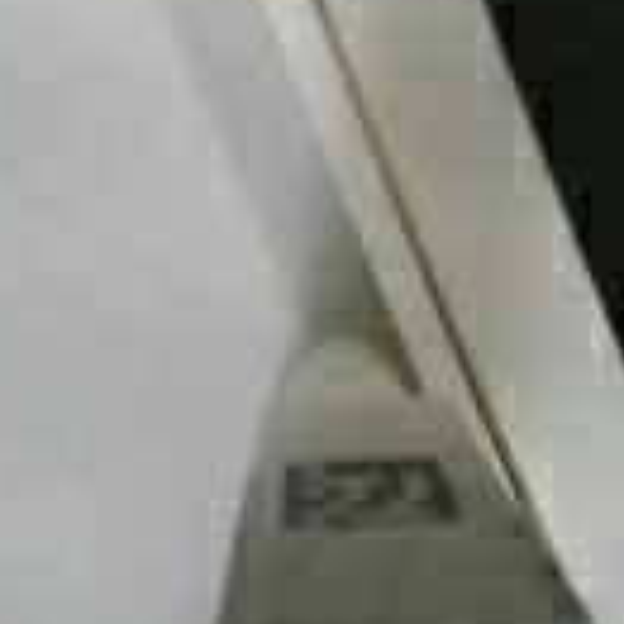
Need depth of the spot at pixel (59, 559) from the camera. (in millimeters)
Approximately 157 millimeters
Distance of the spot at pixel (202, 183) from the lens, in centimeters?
Approximately 15.2 centimeters
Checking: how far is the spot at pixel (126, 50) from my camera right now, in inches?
Approximately 5.9 inches
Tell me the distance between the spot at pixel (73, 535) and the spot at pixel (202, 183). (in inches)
Approximately 1.9 inches
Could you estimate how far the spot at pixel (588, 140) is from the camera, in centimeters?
Approximately 15.4 centimeters
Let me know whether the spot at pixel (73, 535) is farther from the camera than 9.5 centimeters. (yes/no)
Yes
